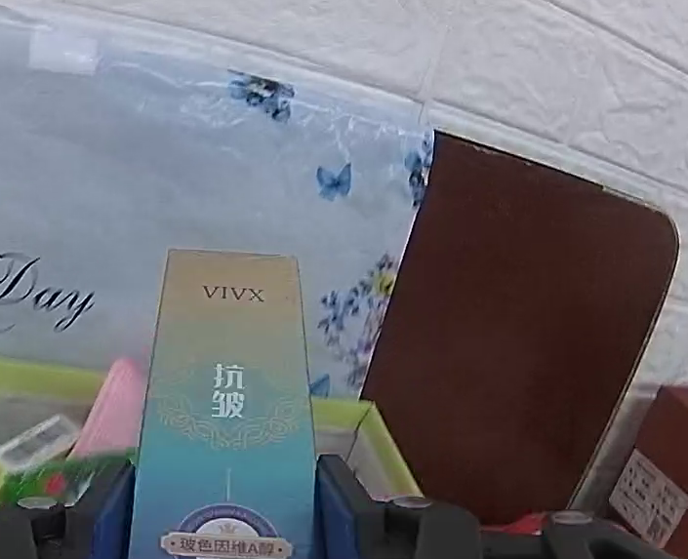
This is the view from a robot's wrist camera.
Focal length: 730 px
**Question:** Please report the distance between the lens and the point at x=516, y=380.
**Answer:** Roughly 17.5 inches.

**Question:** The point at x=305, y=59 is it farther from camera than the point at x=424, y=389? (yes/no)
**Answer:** No.

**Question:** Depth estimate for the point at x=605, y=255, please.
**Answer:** Roughly 17.1 inches.

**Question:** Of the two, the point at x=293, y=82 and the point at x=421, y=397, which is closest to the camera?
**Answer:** The point at x=293, y=82.

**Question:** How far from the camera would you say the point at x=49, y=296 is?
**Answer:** Roughly 12.6 inches.

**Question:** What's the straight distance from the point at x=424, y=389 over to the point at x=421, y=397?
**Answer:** Roughly 0.2 inches.

